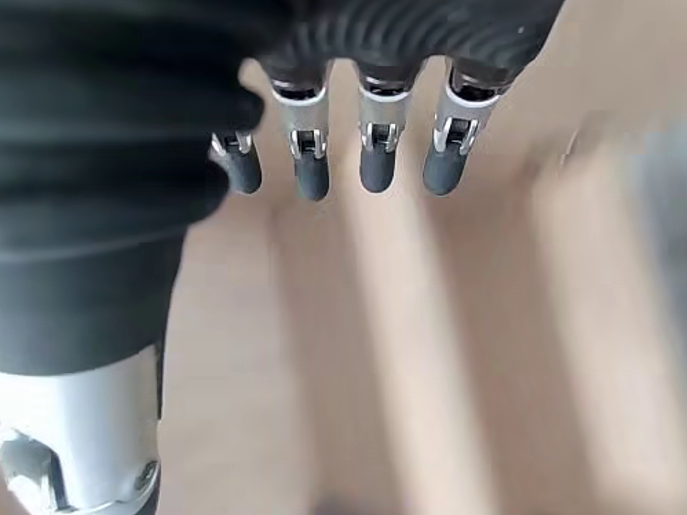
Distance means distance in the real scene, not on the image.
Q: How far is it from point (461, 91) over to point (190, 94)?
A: Approx. 9.3 cm
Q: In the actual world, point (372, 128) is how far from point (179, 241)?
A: Approx. 10.9 cm
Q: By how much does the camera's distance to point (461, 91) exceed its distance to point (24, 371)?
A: Approx. 7.2 cm
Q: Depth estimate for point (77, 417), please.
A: Approx. 6.5 cm
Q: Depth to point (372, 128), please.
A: Approx. 16.5 cm
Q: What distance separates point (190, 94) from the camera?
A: Approx. 6.1 cm
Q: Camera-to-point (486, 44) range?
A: Approx. 9.0 cm
